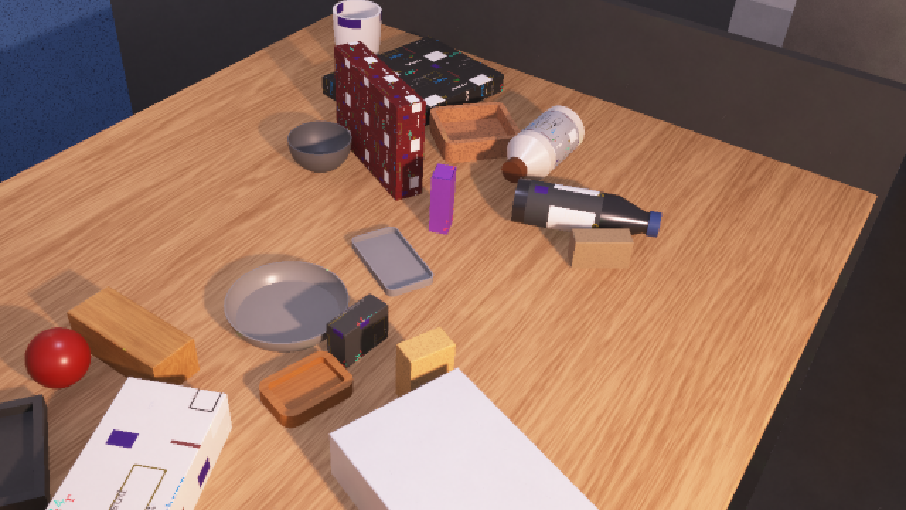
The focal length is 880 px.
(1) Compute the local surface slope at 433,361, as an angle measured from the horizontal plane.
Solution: Roughly 89°.
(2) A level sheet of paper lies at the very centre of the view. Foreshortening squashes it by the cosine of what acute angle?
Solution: Roughly 51°.
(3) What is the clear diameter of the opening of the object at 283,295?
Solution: Roughly 0.123 m.
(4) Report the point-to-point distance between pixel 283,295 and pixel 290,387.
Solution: Roughly 0.137 m.
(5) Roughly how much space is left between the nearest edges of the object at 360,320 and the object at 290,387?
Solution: Roughly 0.005 m.
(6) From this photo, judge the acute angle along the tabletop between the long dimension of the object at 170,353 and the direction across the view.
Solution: Roughly 35°.
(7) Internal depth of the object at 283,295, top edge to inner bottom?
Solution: Roughly 0.020 m.
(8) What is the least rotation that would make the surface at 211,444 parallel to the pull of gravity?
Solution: Roughly 0°.
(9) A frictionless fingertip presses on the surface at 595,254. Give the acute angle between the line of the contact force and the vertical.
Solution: Roughly 90°.
